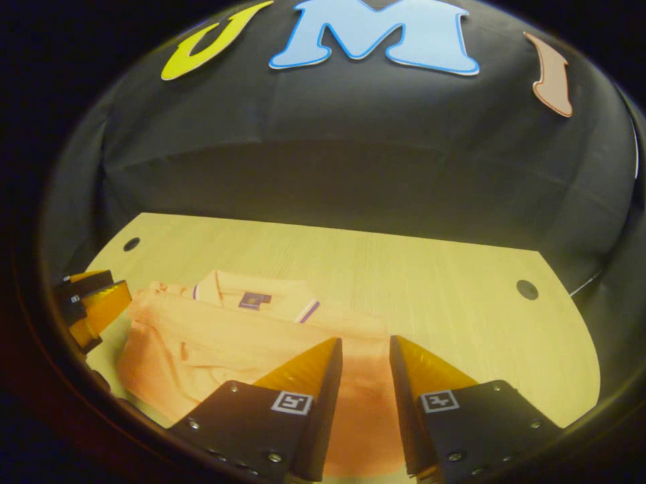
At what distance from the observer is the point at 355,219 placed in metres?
0.376

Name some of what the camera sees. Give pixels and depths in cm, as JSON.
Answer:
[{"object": "shirt", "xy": [223, 343], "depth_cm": 19.2}]

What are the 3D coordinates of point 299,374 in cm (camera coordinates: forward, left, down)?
(9.3, 1.7, 7.8)

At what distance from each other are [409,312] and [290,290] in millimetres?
154

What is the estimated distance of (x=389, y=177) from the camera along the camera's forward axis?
12.36 inches

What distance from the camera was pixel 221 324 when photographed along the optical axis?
0.701ft

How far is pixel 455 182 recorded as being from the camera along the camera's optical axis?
29.0cm

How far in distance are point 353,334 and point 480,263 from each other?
27.6 centimetres

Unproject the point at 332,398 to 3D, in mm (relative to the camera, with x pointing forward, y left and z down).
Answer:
(82, 0, 89)

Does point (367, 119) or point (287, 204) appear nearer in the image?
point (367, 119)

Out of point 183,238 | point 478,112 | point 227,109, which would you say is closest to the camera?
point 478,112

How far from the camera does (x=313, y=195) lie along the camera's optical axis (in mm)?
362

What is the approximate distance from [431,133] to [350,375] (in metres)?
0.365

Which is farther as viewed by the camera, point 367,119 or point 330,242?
point 330,242

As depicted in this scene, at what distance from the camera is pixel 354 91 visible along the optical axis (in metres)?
0.242

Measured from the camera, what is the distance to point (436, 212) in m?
0.332

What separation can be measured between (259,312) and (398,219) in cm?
27.9

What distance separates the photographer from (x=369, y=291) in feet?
0.883
